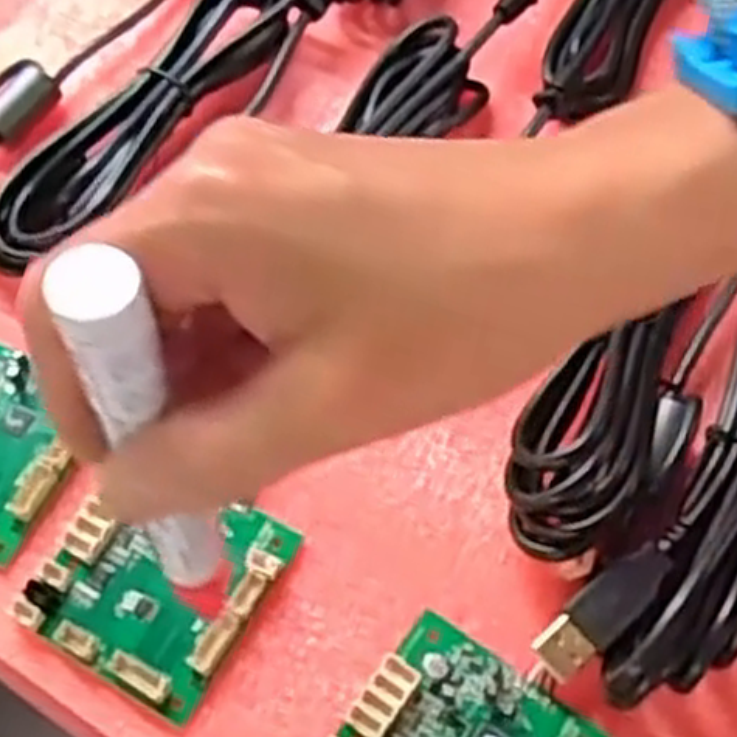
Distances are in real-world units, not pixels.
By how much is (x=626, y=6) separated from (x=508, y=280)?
0.265 meters

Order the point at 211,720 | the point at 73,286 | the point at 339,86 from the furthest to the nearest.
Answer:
the point at 339,86, the point at 211,720, the point at 73,286

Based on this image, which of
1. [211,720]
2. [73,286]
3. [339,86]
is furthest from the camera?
[339,86]

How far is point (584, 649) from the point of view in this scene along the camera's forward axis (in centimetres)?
30.9

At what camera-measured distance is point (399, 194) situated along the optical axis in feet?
0.636

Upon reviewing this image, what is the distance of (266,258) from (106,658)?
0.169 meters

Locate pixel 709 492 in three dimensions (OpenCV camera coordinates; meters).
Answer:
(0.093, 0.034, 0.328)

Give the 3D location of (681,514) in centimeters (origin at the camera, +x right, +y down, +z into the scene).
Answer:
(8.5, 3.9, 32.7)

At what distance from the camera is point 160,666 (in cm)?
31.7

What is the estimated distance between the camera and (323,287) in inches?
7.51

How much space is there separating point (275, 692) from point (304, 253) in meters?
0.166

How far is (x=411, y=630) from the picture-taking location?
0.325 meters

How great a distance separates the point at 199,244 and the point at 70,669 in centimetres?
17.4

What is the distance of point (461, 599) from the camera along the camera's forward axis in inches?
12.98

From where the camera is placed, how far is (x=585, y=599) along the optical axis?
313 mm

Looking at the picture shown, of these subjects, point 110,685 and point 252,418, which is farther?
point 110,685

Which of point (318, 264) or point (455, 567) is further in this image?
point (455, 567)

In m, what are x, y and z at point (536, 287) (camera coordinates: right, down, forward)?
(0.027, -0.013, 0.194)

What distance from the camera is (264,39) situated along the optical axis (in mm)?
422

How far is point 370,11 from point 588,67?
0.090 m

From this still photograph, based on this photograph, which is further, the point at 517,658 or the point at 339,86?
the point at 339,86

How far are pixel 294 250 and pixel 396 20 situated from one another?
279 mm

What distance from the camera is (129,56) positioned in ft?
1.456
